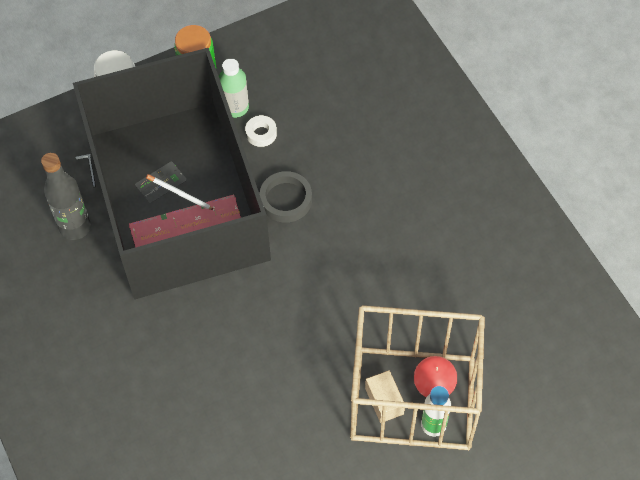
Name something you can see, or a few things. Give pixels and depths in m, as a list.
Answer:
- box [384, 391]: 2.126 m
- bottle [234, 87]: 2.374 m

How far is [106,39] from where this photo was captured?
368.8cm

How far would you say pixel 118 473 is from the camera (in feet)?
6.920

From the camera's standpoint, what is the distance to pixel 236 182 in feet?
7.814

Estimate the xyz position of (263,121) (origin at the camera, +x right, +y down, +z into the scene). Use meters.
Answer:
(-0.110, -0.231, 2.430)

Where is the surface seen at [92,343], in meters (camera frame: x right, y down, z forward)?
(-0.407, 0.185, 2.226)

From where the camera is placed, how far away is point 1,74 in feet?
11.914

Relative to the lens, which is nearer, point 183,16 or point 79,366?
point 79,366

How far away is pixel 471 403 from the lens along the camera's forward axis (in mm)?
2088

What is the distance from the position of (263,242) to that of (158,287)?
0.686 feet

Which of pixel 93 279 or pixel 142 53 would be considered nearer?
pixel 93 279

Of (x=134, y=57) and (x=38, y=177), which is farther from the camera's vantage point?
(x=134, y=57)

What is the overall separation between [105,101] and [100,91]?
0.112ft

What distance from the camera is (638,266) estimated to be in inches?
130.01

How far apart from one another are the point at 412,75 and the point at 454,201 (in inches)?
11.91

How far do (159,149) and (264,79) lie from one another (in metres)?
0.261

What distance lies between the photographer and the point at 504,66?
362.3cm

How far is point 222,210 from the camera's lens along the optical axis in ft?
7.410
